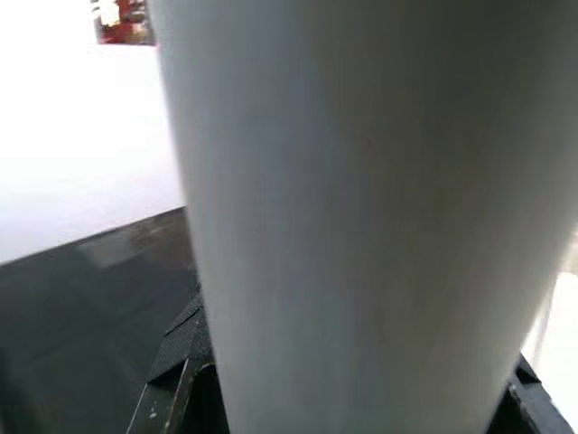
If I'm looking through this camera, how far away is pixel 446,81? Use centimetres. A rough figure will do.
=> 4 cm.
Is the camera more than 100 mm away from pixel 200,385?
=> No.
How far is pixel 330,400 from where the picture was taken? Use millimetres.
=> 60 mm.
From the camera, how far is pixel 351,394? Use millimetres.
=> 58 mm.
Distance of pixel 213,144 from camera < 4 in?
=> Yes.
